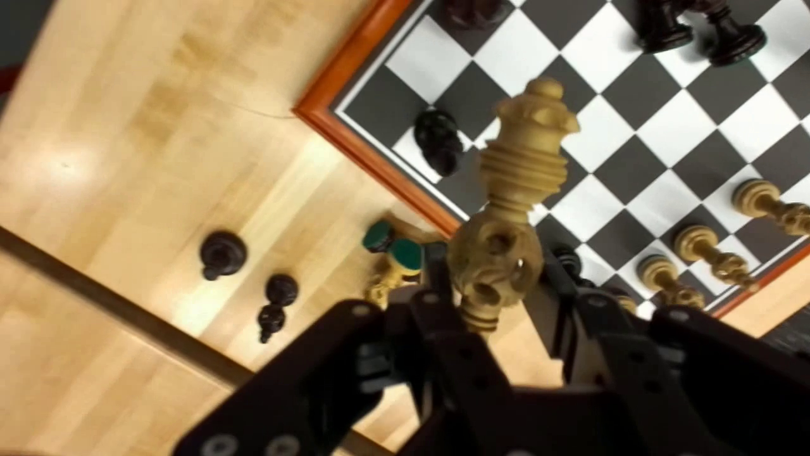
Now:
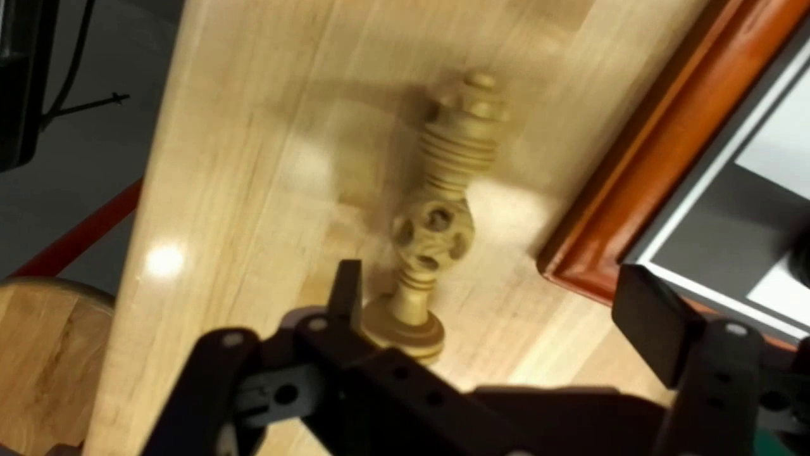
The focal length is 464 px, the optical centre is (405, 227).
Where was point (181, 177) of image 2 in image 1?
out of view
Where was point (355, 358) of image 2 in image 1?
on the gripper
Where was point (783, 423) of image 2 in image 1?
on the gripper
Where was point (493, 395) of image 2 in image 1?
on the gripper
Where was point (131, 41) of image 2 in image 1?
out of view
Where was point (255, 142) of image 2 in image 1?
out of view
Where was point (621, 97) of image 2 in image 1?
[346, 24]
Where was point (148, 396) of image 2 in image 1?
[36, 145]
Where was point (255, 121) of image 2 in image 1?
out of view
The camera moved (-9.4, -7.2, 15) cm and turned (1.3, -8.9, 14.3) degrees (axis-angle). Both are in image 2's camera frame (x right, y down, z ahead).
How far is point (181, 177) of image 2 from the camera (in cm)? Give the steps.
Same point in image 1: out of view, so can't triangulate
Depth by eye ≈ 17.9 cm
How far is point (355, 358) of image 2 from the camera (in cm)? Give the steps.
Same point in image 1: it moves with the camera, so can't triangulate
Depth by eye ≈ 9.6 cm
